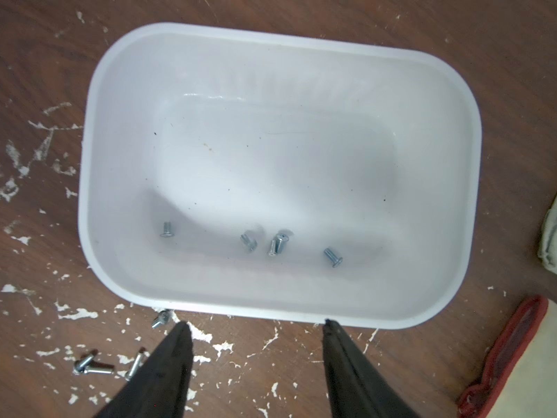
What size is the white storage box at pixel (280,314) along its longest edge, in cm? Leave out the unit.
24.5
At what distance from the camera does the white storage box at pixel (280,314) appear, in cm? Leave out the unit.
14.7
